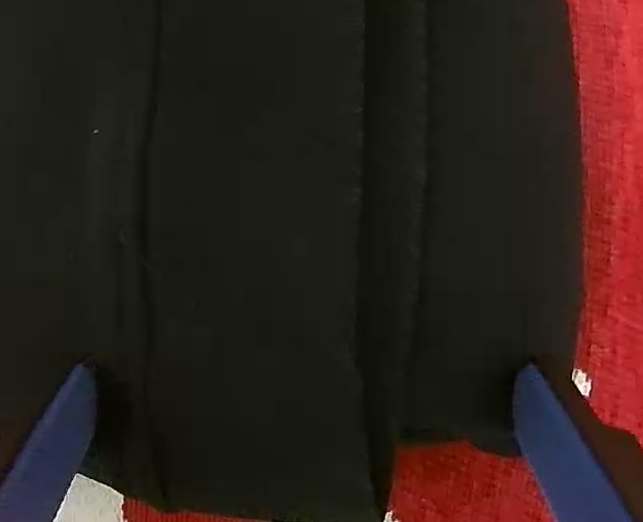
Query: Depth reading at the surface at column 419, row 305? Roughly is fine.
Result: The camera sees the surface at column 419, row 305 at a depth of 12 cm.
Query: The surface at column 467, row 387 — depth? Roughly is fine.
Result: From where the picture was taken, the surface at column 467, row 387 is about 12 cm away.
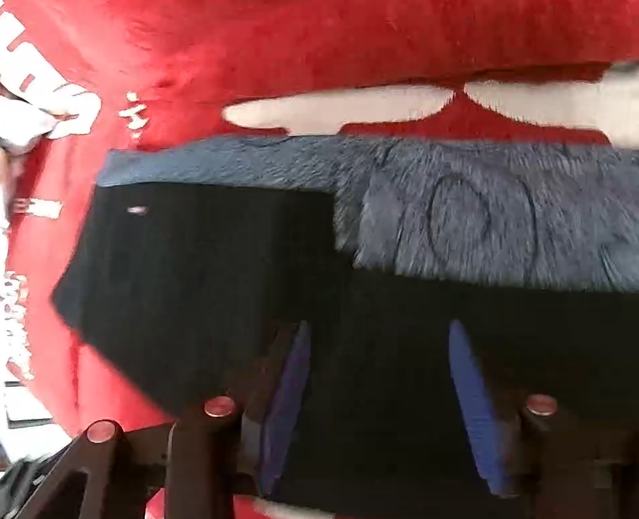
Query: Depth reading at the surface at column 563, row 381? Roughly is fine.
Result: The camera sees the surface at column 563, row 381 at a depth of 14 cm.
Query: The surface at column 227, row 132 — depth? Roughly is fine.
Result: From where the picture was taken, the surface at column 227, row 132 is about 30 cm away.
